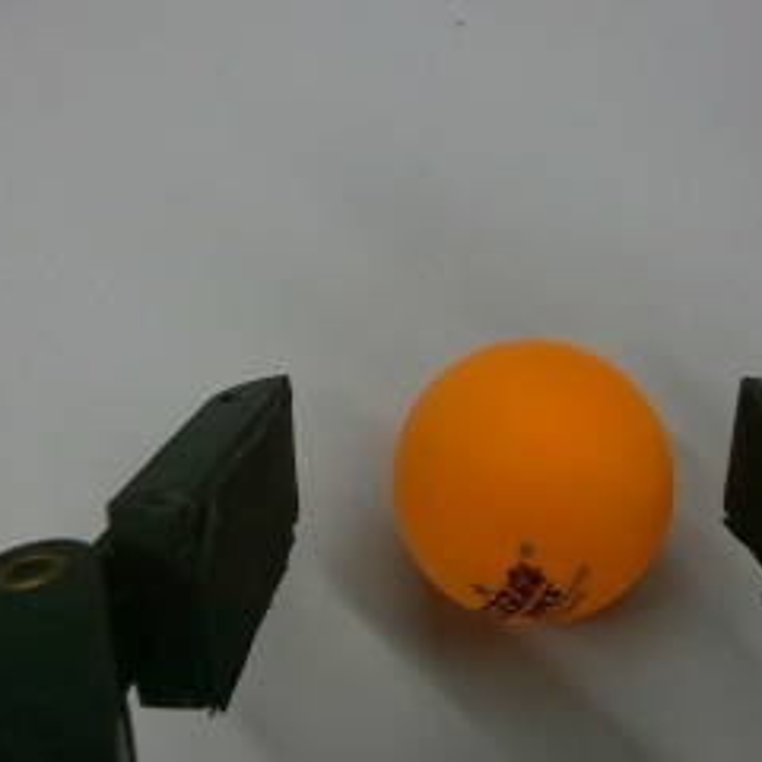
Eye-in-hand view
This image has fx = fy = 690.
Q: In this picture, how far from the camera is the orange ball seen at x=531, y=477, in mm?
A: 82 millimeters
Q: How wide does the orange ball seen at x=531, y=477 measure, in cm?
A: 3.7 centimeters
